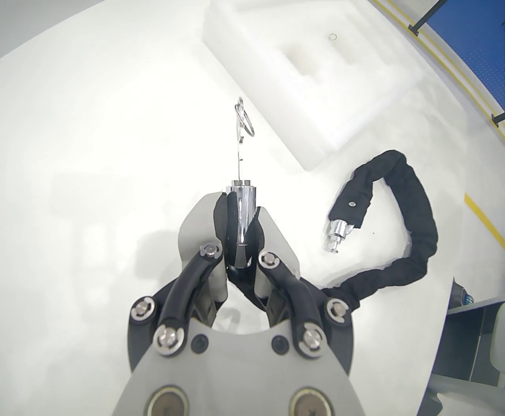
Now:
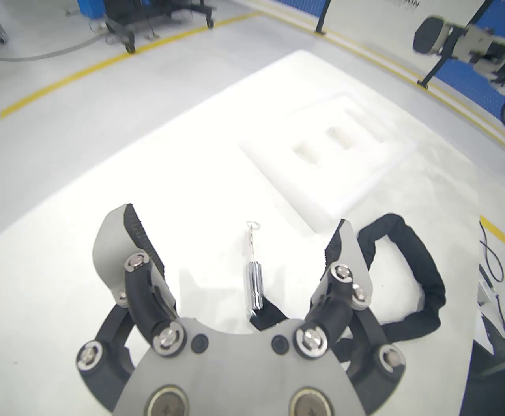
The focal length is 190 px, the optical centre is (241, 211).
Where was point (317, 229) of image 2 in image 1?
[308, 166]
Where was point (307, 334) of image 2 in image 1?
on the gripper
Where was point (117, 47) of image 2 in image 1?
out of view
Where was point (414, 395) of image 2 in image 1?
[397, 346]
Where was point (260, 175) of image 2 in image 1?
[236, 87]
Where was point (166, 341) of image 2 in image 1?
on the gripper
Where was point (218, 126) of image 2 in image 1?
[175, 13]
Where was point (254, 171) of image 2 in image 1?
[227, 82]
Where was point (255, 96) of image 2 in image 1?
out of view
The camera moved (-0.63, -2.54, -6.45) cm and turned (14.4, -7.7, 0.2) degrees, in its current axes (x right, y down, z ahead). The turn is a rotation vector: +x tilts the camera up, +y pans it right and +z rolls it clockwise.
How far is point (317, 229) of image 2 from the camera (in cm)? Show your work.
In image 1: (308, 166)
Lens distortion: small
Without the rotation = (308, 166) rotated by (-14.4, 7.7, -0.2) degrees = (336, 213)
Parallax in x = 336 - 317 = 19 px
Pixels from centre = 336 - 241 = 95 px
Depth = (focal length * move right - pixels from centre * move ahead) / parallax = (190 * (-0.63) - 95 * (-6.45)) / 19 = (-119.7 - (-612.75)) / 19 = 493.05 / 19 = 25.9 cm
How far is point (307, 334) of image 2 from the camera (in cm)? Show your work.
In image 1: it moves with the camera, so can't triangulate
Depth ≈ 5.8 cm
